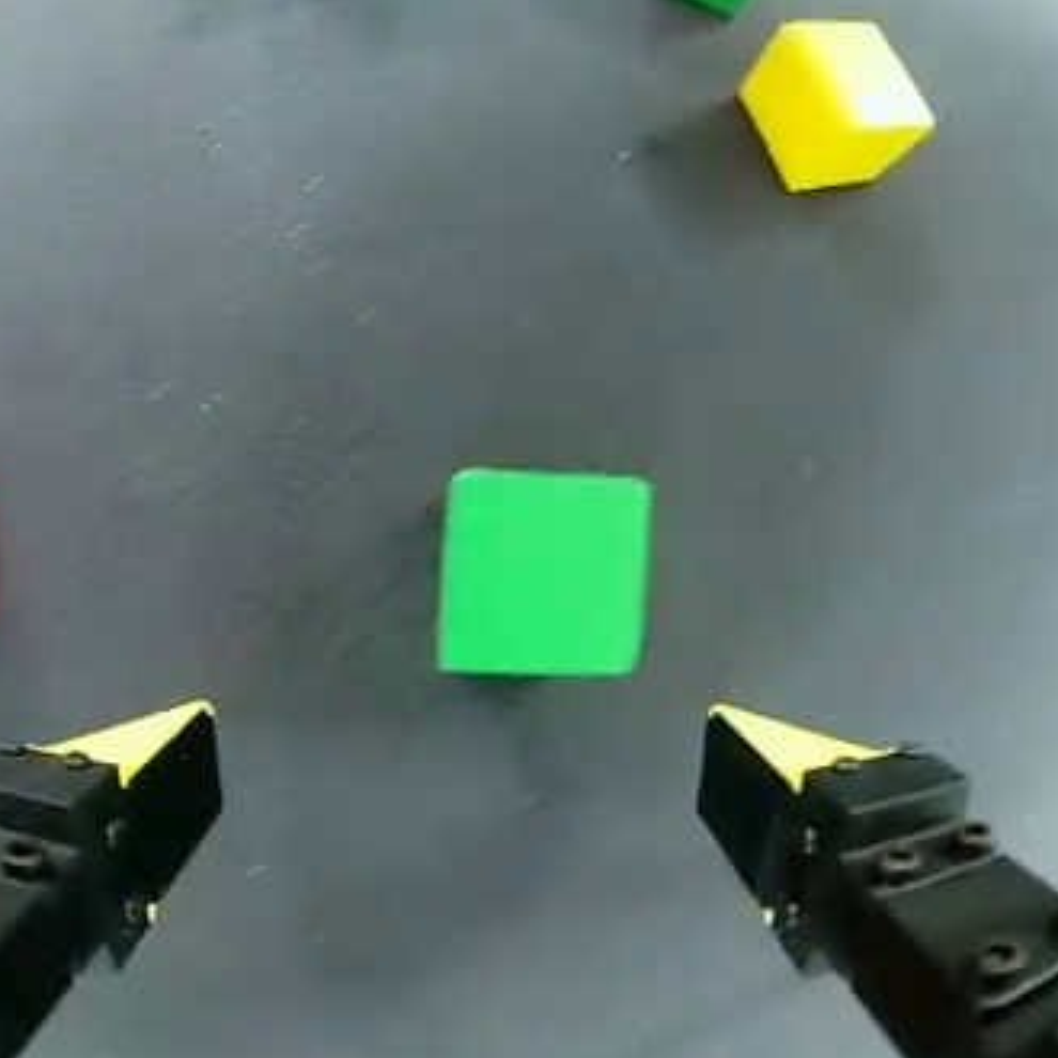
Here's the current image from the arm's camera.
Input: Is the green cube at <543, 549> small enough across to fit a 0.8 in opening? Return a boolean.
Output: false
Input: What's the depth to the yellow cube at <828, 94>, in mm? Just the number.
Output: 110
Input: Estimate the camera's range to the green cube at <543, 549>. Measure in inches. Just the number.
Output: 3.9
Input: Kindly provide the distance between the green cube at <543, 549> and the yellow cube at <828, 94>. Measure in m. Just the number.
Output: 0.113
